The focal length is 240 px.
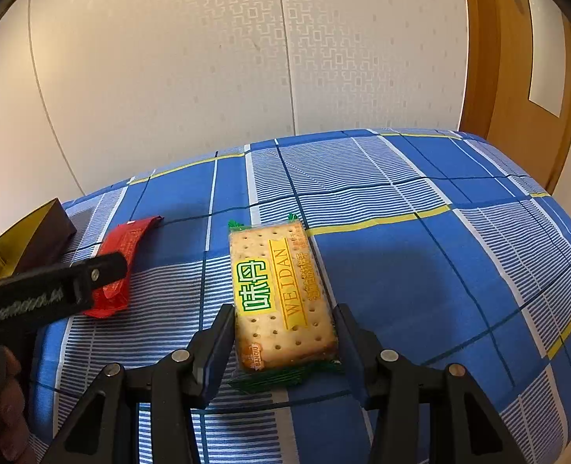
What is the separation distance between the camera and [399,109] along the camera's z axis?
0.35 meters

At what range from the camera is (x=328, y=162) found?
249mm

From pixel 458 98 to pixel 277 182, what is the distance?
1.428ft

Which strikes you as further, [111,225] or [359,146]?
[359,146]

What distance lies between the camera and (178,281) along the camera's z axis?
15.6cm

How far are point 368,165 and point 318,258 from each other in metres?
0.14

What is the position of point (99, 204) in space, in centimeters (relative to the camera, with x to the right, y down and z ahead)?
(-25.3, -4.1, 25.5)

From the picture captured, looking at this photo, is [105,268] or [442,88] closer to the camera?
[105,268]

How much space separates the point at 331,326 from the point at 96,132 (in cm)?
40.9

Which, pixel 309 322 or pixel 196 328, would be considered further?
pixel 196 328

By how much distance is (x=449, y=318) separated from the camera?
0.373 ft

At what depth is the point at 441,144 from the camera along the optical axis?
281 millimetres

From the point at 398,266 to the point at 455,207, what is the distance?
0.10 metres

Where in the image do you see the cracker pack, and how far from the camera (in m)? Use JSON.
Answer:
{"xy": [279, 296], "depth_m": 0.119}

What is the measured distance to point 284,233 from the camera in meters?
0.15

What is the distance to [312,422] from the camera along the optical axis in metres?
0.09

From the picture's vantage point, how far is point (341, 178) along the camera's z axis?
0.744 feet

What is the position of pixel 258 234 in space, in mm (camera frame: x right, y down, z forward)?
(-17, 2, 150)
